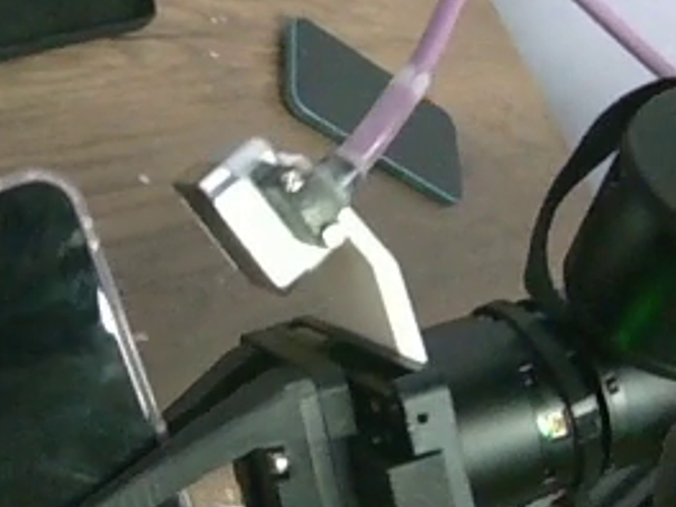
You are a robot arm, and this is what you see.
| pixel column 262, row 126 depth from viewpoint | 535 mm |
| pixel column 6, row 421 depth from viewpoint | 265 mm |
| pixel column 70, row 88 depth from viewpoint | 443 mm |
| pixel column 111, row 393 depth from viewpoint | 275 mm |
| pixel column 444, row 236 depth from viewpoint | 621 mm |
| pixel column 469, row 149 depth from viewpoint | 685 mm |
